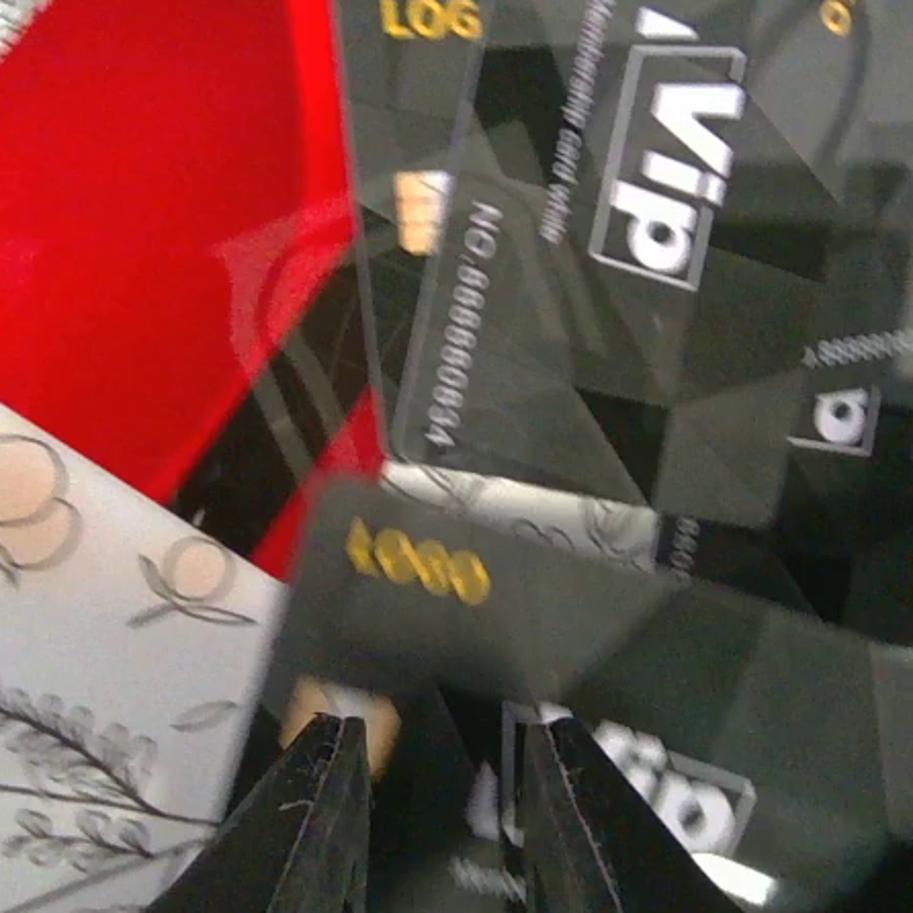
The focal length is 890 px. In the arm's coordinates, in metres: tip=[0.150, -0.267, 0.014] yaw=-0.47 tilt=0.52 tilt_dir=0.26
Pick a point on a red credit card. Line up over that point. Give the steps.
Red credit card: pixel (101, 252)
Where the gripper would land: (444, 759)
Offset right in the image: about -0.032 m
Offset up in the image: about 0.054 m
Image right, in the arm's axes = (cos(yaw), sin(yaw)) = (cos(-0.47), sin(-0.47)) = (0.892, -0.453)
Image up, in the arm's axes = (-sin(yaw), cos(yaw)) = (0.453, 0.892)
Move = offset right * image right + offset up * image up = -0.032 * (0.892, -0.453) + 0.054 * (0.453, 0.892) = (-0.004, 0.063) m
New position = tip + move = (0.150, -0.267) + (-0.004, 0.063) = (0.146, -0.204) m
Length of the move = sqrt((-0.004)^2 + 0.063^2) = 0.063 m
Already lined up (within 0.02 m)? 0.063 >= 0.02, so no
